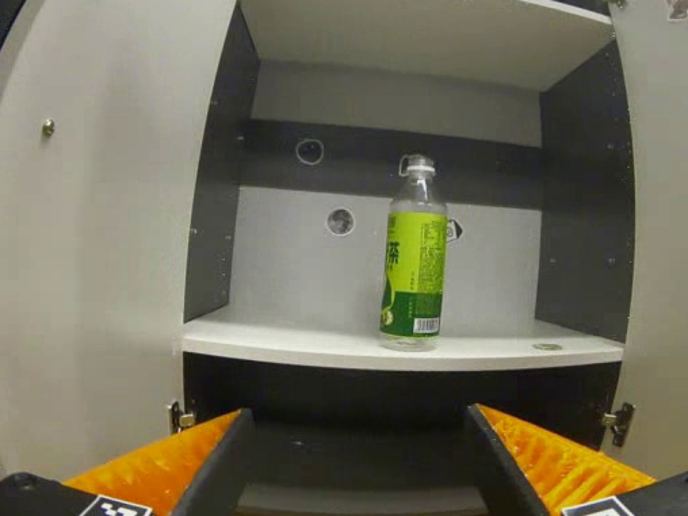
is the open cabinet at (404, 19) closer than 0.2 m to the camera nope
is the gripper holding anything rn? No, it's empty.
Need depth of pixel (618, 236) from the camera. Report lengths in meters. 0.432
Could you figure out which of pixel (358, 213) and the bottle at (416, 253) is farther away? pixel (358, 213)
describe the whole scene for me An open cabinet with light doors and dark side panels has a clear plastic bottle with a green label standing on its white shelf. A few round stickers or marks are on the back panel. Two orange and black gripper fingers reach in from the bottom of the view, with black and white markers partly visible in the lower corners.
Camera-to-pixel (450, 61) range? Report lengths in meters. 0.581
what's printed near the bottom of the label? There's a barcode on a white patch near the bottom of the label.
